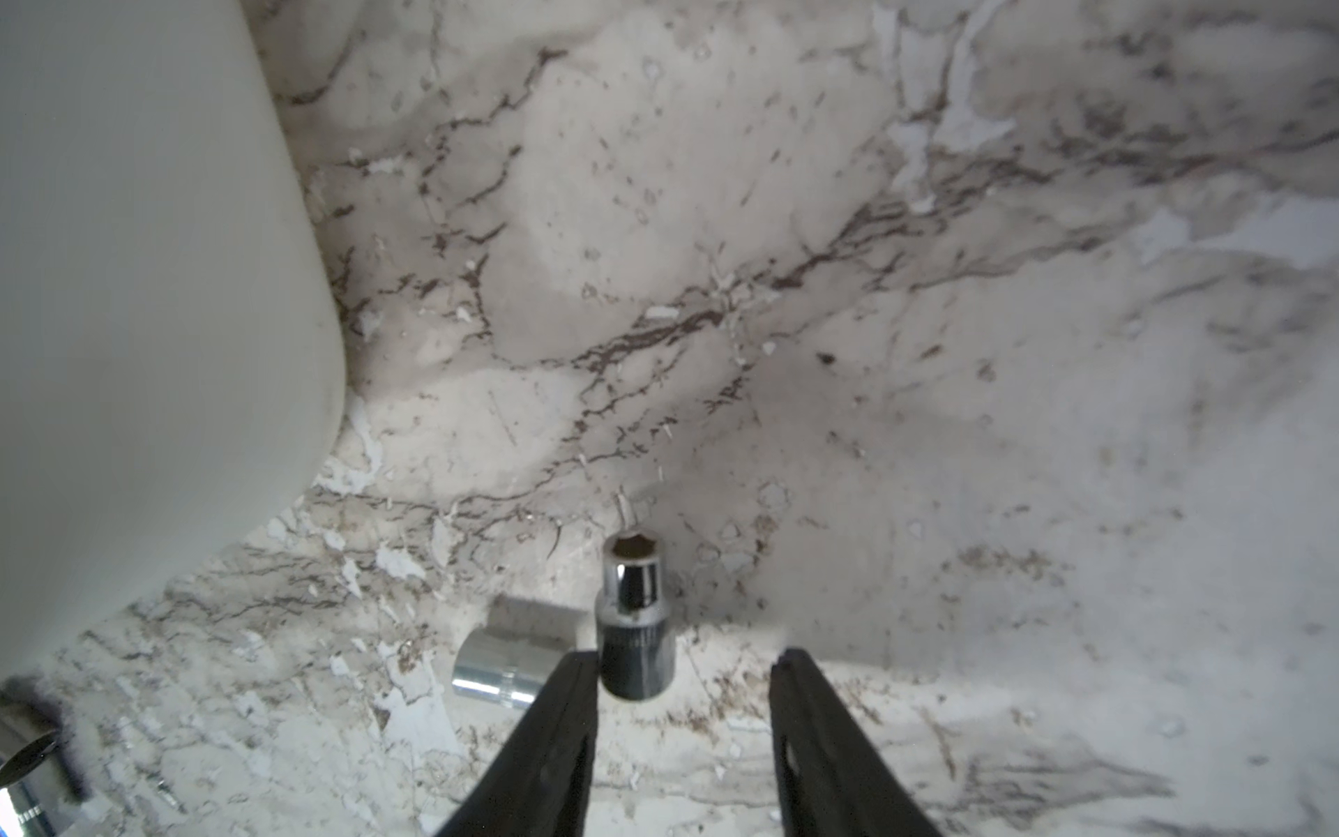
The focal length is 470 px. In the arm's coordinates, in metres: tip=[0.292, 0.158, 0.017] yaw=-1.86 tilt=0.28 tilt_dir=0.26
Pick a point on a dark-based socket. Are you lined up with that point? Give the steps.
Dark-based socket: pixel (637, 629)
Where the gripper would land: (677, 665)
Error right in the picture ≈ -0.008 m
Error up in the picture ≈ 0.010 m
Picture right, in the arm's axes = (cos(yaw), sin(yaw)) = (cos(-1.86), sin(-1.86)) = (-0.285, -0.958)
Picture up, in the arm's axes = (-sin(yaw), cos(yaw)) = (0.958, -0.285)
Move = error right × picture right + error up × picture up = -0.008 × (-0.285, -0.958) + 0.010 × (0.958, -0.285) = (0.012, 0.005) m
Target = tip + move = (0.292, 0.158) + (0.012, 0.005) = (0.304, 0.163) m
Length of the move = √(0.012² + 0.005²) = 0.013 m
Lined up (within 0.02 m)? 0.013 < 0.02, so yes
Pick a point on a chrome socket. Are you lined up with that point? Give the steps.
Chrome socket: pixel (508, 664)
Where the gripper would land: (677, 665)
Error right in the picture ≈ -0.038 m
Error up in the picture ≈ -0.003 m
Picture right, in the arm's axes = (cos(yaw), sin(yaw)) = (cos(-1.86), sin(-1.86)) = (-0.285, -0.958)
Picture up, in the arm's axes = (-sin(yaw), cos(yaw)) = (0.958, -0.285)
Move = error right × picture right + error up × picture up = -0.038 × (-0.285, -0.958) + (-0.003) × (0.958, -0.285) = (0.008, 0.037) m
Target = tip + move = (0.292, 0.158) + (0.008, 0.037) = (0.300, 0.195) m
Length of the move = √(0.008² + 0.037²) = 0.038 m
Lined up (within 0.02 m)? 0.038 ≥ 0.02, so no
